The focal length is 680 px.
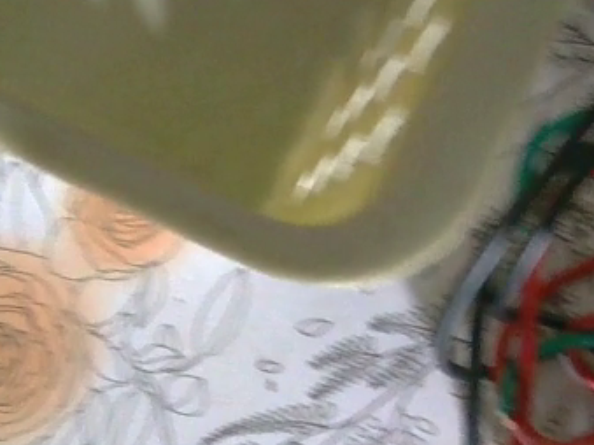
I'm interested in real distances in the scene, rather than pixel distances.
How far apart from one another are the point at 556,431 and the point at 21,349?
12.0 cm

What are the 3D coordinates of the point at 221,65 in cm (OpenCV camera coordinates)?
(-1.8, -3.7, 15.9)

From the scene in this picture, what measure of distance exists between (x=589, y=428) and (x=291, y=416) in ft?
0.23

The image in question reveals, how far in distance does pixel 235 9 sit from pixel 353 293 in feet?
0.24

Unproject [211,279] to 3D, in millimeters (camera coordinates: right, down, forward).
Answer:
(-19, 12, 152)

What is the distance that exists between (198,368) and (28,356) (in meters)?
0.04

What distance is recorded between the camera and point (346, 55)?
0.538 feet

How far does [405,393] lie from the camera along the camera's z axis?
0.15m

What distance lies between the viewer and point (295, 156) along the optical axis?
0.520 ft

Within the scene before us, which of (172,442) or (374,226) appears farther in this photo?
(172,442)

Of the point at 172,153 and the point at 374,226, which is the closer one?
the point at 374,226

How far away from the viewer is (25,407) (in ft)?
0.47

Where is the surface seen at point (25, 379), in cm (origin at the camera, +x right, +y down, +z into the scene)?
(-5.7, 3.3, 14.3)

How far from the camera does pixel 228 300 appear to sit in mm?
152

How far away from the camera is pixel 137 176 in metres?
0.08

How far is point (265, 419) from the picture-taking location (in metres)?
0.15

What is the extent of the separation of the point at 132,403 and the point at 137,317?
1.8cm

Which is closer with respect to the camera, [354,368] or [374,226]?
[374,226]

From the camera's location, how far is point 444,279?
160 millimetres

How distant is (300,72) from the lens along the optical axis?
16.2cm

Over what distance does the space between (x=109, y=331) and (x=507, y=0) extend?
0.11 m
